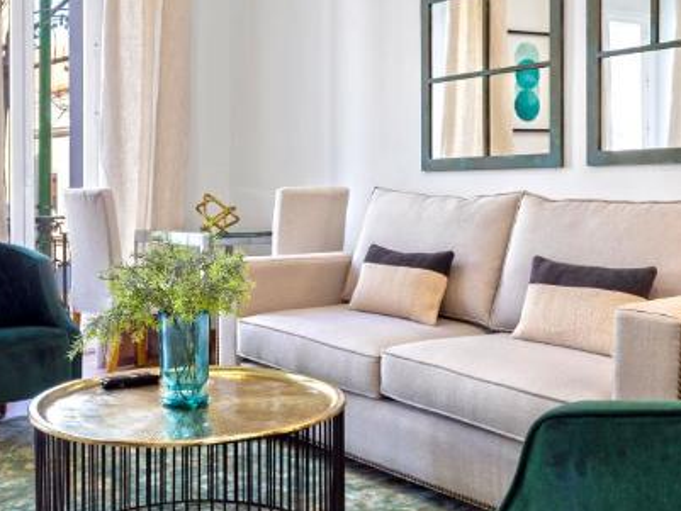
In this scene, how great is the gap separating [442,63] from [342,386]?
1682 mm

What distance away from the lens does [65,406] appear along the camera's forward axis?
2.16 metres

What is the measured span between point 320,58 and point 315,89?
0.16 metres

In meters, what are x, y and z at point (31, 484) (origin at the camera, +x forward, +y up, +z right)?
(2.76, -0.74, -1.00)

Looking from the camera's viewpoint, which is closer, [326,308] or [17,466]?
[17,466]

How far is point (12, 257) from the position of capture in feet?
11.5

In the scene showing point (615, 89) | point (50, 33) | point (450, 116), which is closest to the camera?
point (615, 89)

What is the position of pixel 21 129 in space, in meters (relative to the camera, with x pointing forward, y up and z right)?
(4.63, 0.67, -1.72)

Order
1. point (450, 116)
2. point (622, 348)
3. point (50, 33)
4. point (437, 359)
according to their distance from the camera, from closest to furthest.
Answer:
point (622, 348), point (437, 359), point (450, 116), point (50, 33)

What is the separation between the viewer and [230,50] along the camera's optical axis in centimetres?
520

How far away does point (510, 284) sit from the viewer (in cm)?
312

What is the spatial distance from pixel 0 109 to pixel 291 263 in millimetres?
1661

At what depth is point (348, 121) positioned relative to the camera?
441 cm

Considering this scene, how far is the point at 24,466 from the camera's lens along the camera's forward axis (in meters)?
2.94

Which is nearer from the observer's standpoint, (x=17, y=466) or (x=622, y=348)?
(x=622, y=348)

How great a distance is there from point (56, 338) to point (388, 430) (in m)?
1.36

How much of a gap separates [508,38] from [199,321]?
208 cm

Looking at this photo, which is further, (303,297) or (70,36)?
(70,36)

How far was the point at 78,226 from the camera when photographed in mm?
4163

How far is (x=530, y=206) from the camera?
3.18 m

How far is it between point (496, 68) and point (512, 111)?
20 cm

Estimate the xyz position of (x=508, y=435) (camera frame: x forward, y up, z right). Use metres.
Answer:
(2.34, -0.48, 0.45)

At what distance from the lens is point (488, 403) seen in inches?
93.0
